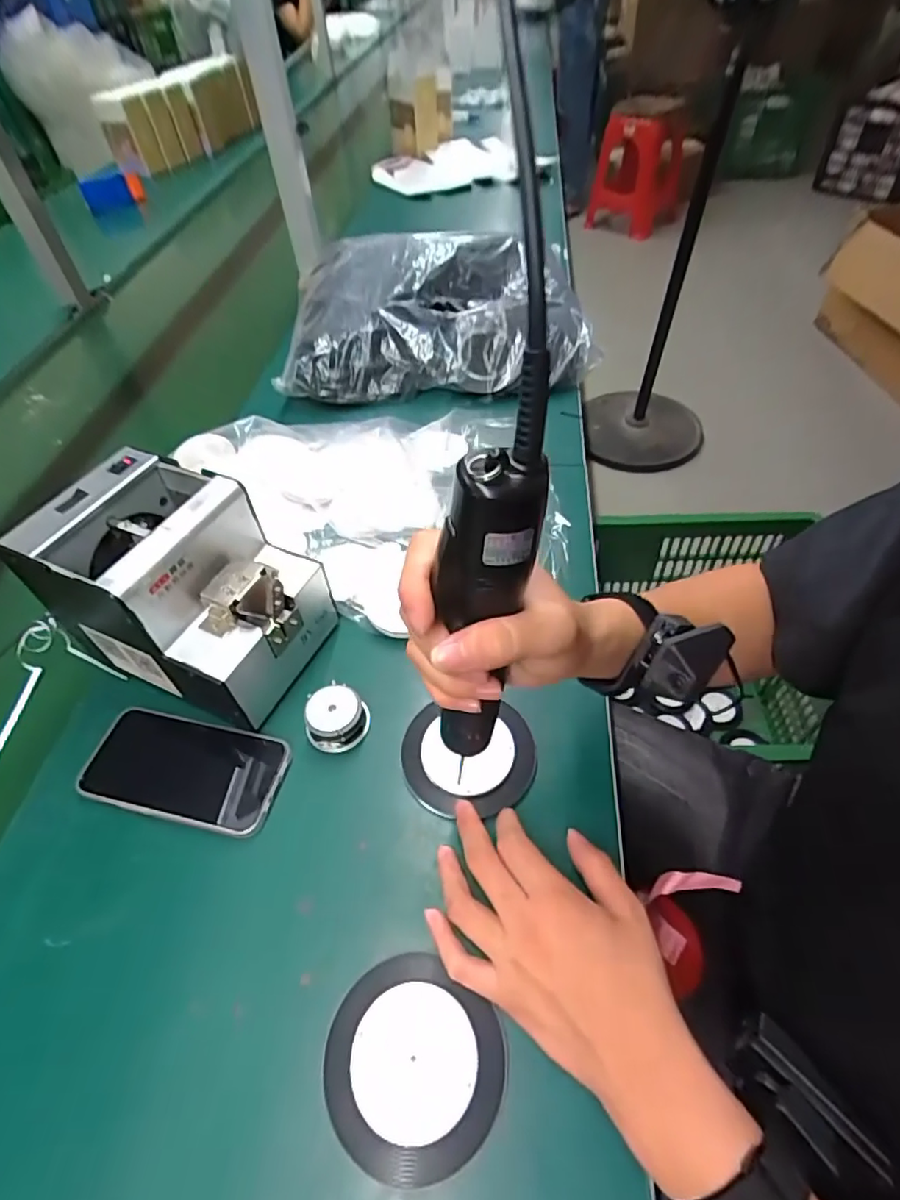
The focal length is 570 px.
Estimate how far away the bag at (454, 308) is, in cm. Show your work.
Opposite edges: (276, 380), (596, 355)
Actual size across the line of sight ≈ 44.6 cm
Apparent size = √((596 - 276)² + (380 - 355)²) = 321 px
Distance from the camera = focal length · actual size / apparent size = 570 · 44.6 / 321 = 79.2 cm
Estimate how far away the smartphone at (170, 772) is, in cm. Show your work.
Opposite edges: (97, 748), (277, 794)
Actual size across the line of sight ≈ 14.1 cm
Apparent size = √((277 - 97)² + (794 - 748)²) = 186 px
Distance from the camera = focal length · actual size / apparent size = 570 · 14.1 / 186 = 43.2 cm
